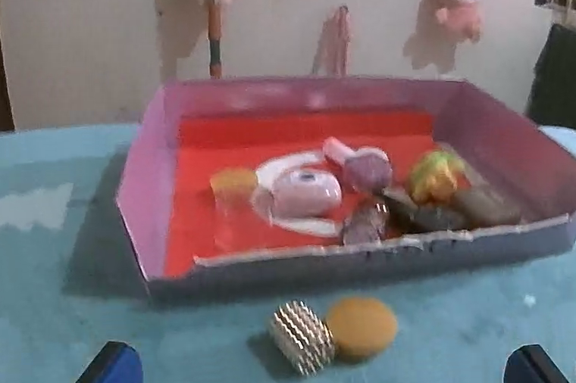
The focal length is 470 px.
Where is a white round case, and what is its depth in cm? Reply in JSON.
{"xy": [305, 194], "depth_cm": 33.7}
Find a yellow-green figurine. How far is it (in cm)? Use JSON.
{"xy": [433, 177], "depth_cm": 35.3}
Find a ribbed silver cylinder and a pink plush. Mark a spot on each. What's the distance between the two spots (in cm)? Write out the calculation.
Ribbed silver cylinder: at (299, 337), depth ≈ 22.3 cm
Pink plush: at (456, 1), depth ≈ 125.7 cm
Gap in the image plane ≈ 82.4 cm
Depth gap = 125.7 - 22.3 = 103.4 cm
Total distance = √(gap in the image plane² + depth gap²) = √(82.4² + 103.4²) = 132.2 cm
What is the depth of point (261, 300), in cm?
27.1
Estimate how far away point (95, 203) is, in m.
0.35
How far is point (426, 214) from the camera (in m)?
0.32
